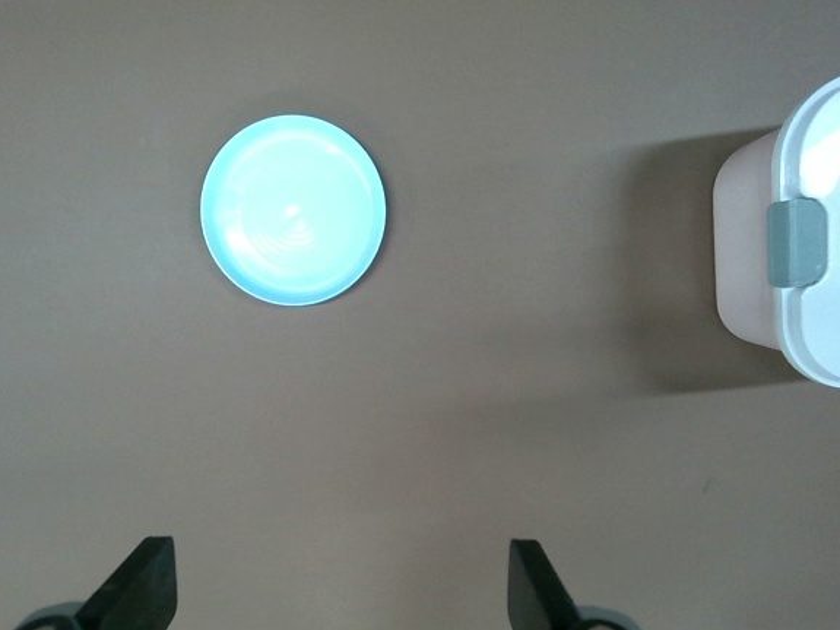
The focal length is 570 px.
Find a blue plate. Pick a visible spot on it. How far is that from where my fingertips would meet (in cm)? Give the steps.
Where the fingertips would meet: at (341, 571), depth ≈ 16.4 cm
Blue plate: at (292, 208), depth ≈ 57.4 cm
Forward = object depth − fingertip depth = 57.4 − 16.4 = 41.0 cm
Right of the fingertips ≈ -7.5 cm
Down from the fingertips ≈ -21.3 cm
Distance = √(forward² + right² + down²) = √(41.0² + (-7.5)² + (-21.3)²) = 46.8 cm
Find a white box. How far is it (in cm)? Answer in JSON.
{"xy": [805, 233], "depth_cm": 41.8}
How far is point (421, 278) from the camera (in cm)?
58.6
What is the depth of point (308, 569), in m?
0.635
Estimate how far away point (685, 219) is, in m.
0.572
